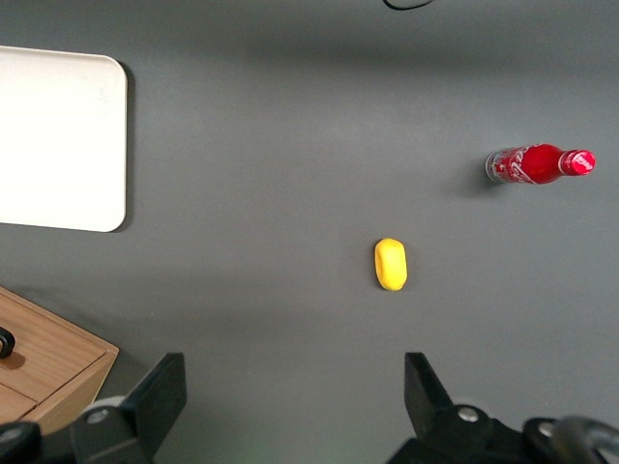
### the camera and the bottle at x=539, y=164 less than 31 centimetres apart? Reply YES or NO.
NO

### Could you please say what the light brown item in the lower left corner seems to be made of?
It seems to be made of wood.

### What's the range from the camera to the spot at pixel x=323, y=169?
58.0 centimetres

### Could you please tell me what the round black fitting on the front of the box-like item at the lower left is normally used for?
Pulling something open

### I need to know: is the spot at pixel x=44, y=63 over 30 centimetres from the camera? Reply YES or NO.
YES

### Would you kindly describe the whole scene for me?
A plain grey surface is seen from above, with a white rectangular item at the upper left, a small red bottle lying on its side at the right and a small yellow object near the middle. Part of a light brown box-like item with a black knob shows at the lower left. Dark gripper parts reach in along the bottom edge, and a bit of black cord shows at the top.

